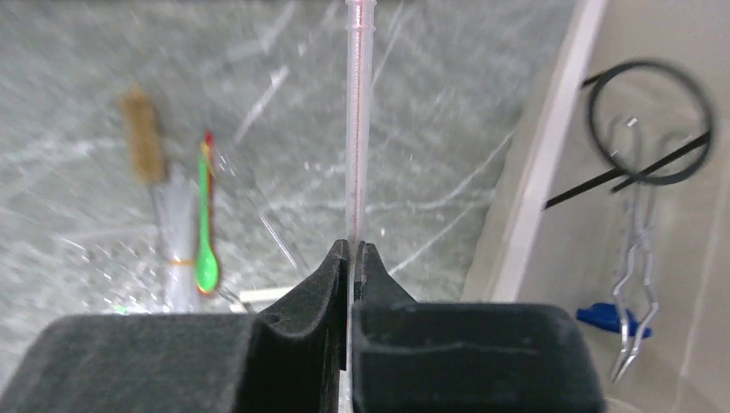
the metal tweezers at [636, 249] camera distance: 0.343 m
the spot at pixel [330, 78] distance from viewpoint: 0.360 m
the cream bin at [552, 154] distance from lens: 0.204 m
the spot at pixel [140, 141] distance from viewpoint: 0.342 m
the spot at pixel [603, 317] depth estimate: 0.309 m
